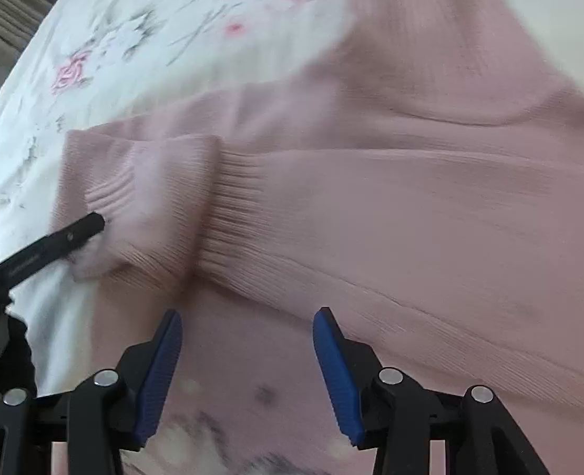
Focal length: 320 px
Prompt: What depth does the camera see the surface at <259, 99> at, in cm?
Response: approximately 22.4 centimeters

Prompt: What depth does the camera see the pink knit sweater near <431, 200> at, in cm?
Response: approximately 16.4 centimeters

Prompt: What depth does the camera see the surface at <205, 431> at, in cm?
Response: approximately 17.1 centimeters

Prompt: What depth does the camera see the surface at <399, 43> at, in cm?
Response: approximately 19.1 centimeters

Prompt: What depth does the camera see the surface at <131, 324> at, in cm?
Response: approximately 20.8 centimeters

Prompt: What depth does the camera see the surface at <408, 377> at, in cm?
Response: approximately 8.0 centimeters

